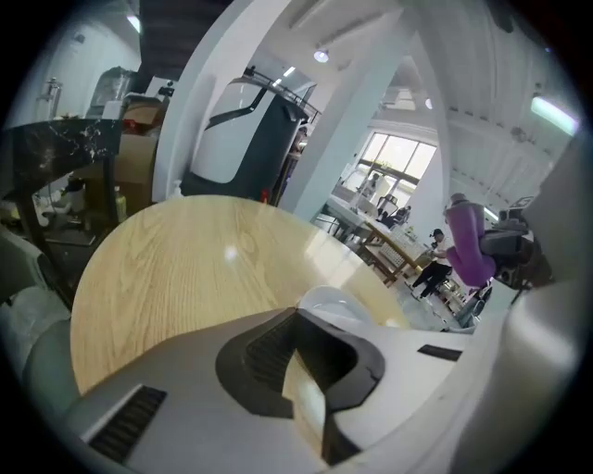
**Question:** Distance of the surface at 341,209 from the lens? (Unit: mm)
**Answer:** Roughly 843 millimetres

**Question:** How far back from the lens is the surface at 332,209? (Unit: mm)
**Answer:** Roughly 931 millimetres

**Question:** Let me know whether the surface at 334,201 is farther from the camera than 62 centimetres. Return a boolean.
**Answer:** True

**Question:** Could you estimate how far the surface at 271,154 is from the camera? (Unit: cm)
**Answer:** Roughly 96.5 centimetres

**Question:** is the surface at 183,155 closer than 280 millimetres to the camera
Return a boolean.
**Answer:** False

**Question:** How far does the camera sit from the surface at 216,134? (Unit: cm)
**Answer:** Roughly 74.6 centimetres

